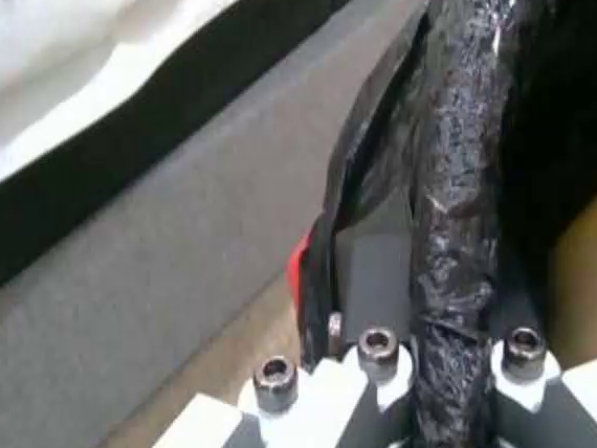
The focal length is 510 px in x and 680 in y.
The range offset of point column 226, row 357 beyond point column 118, row 348 is 3.0 in.
The z-distance from the camera to point column 244, row 236 is 21.4 in.
Of point column 63, row 313 and point column 256, row 305, the one nearer the lens is point column 63, row 313.
The segment joining point column 63, row 313 and point column 118, row 348 has a length of 2.4 in.
The vector from point column 256, row 305 to point column 244, row 236 has a length of 2.9 in.
Measured from the camera, point column 280, row 297 is 23.4 in away.
